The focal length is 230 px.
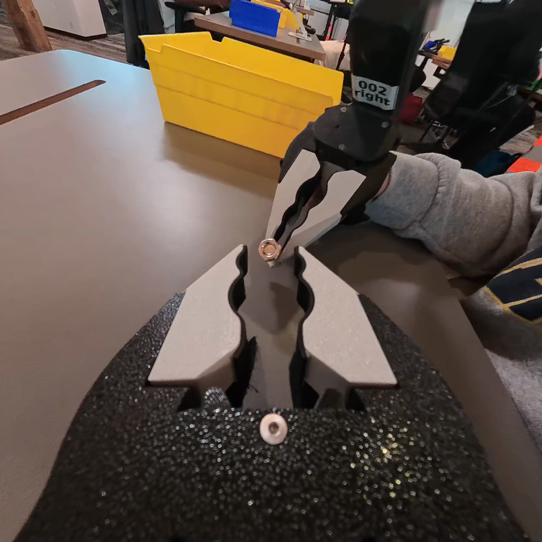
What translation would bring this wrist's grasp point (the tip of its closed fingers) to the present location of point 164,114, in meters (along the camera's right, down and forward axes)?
(-0.181, -0.251, 0.233)

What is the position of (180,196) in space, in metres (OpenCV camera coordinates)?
(-0.109, -0.091, 0.275)

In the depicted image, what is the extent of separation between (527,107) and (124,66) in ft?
9.045

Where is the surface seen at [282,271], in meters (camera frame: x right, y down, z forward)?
(0.012, 0.001, 0.229)

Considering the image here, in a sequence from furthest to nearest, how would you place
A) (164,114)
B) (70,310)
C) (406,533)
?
(164,114), (70,310), (406,533)

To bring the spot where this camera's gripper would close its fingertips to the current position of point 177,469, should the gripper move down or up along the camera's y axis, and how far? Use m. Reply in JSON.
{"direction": "down", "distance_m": 0.053}

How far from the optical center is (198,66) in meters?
0.317

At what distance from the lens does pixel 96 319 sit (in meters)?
0.166

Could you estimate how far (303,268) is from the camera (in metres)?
0.114

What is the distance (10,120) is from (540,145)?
5.946 feet

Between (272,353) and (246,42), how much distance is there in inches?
72.90

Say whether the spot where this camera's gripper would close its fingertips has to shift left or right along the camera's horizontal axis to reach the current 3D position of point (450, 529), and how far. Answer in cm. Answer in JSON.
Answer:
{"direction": "right", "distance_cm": 3.0}

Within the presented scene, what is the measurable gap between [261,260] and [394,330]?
167 millimetres

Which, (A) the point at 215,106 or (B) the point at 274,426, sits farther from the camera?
(A) the point at 215,106

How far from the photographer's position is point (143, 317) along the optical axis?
17.4cm

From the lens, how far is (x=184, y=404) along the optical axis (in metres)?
0.060

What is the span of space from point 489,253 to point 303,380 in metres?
0.293

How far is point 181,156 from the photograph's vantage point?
332 millimetres

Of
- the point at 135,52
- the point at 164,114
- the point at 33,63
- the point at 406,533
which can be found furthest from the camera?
the point at 135,52

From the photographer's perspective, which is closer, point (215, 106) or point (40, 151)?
point (40, 151)

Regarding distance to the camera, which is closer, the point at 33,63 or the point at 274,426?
the point at 274,426

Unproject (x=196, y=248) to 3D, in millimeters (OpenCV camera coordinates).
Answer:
(-75, -23, 228)

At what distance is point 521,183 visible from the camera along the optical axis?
27.5 cm

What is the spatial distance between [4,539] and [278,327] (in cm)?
16.8

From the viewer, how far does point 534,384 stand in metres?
0.187

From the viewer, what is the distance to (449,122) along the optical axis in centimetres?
202.0

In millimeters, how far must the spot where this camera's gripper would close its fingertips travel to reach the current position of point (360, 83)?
159
